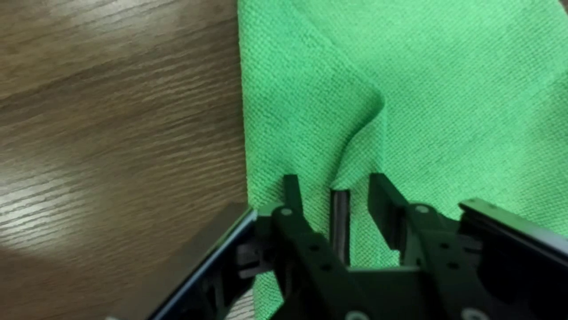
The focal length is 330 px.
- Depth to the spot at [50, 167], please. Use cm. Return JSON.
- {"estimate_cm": 17.2}
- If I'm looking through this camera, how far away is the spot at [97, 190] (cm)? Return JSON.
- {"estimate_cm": 17.8}
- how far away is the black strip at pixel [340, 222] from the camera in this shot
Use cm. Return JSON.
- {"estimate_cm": 17.2}
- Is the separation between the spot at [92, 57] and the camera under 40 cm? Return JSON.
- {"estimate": true}
